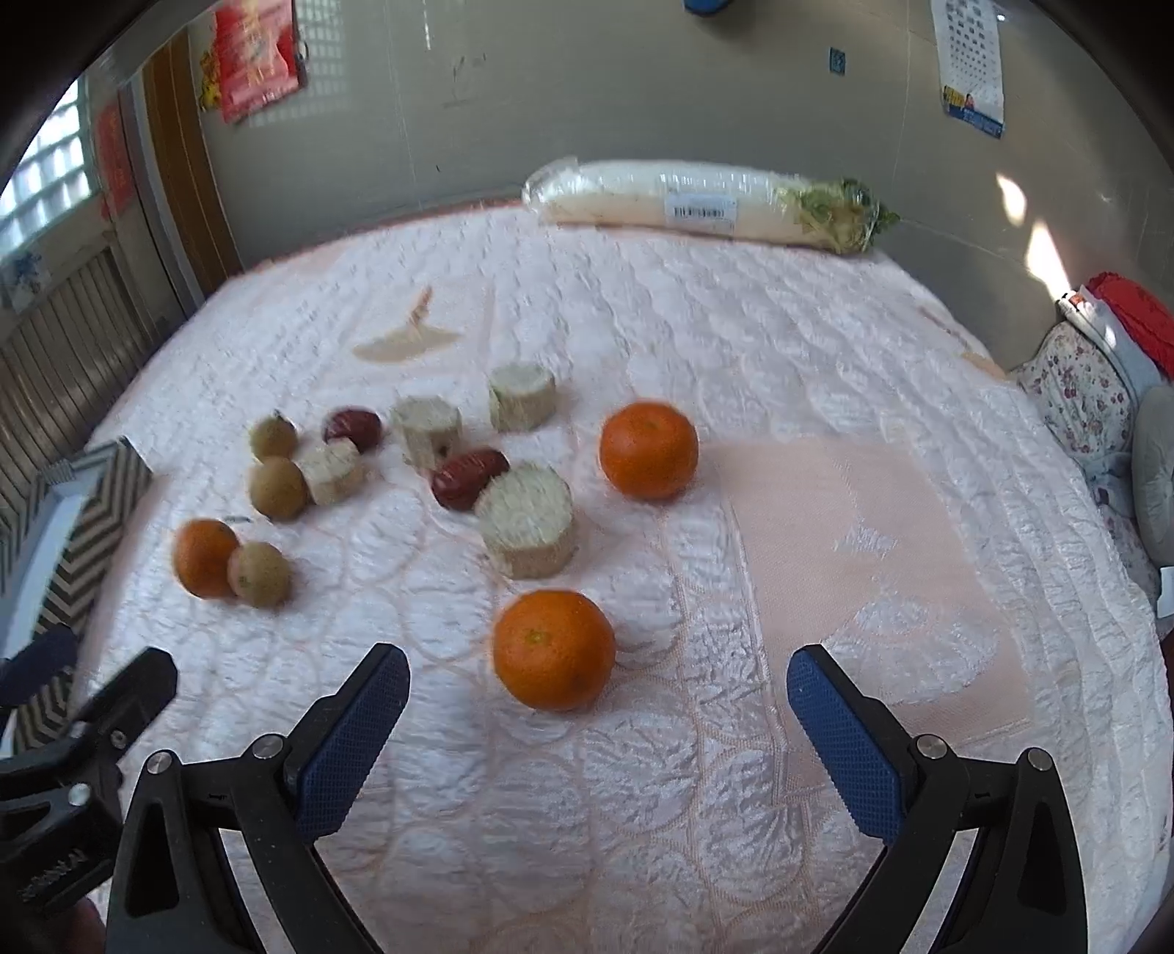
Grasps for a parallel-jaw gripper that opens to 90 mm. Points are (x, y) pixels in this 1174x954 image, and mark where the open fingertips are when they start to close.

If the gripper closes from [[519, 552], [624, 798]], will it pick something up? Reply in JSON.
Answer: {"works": false, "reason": "blocked"}

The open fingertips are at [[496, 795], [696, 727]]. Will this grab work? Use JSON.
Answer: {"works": false, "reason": "misses"}

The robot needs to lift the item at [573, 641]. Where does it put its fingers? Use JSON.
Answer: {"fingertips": [[464, 689], [648, 626]]}

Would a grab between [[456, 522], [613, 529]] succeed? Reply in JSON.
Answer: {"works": true}

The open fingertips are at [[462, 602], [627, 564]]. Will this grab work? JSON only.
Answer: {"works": false, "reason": "slips"}

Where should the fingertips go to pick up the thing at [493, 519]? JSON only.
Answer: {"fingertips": [[453, 550], [605, 509]]}

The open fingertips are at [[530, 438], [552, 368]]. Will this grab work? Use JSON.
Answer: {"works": true}

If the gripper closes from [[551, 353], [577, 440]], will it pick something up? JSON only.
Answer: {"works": false, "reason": "slips"}

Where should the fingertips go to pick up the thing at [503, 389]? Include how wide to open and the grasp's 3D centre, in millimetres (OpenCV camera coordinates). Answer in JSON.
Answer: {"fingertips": [[517, 359], [531, 448]], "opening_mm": 65, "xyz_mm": [-28, -53, 189]}

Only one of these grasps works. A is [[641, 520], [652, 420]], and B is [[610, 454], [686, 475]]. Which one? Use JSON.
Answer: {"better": "A", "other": "too_narrow"}

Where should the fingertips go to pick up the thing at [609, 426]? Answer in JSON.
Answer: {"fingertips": [[549, 439], [754, 493]]}

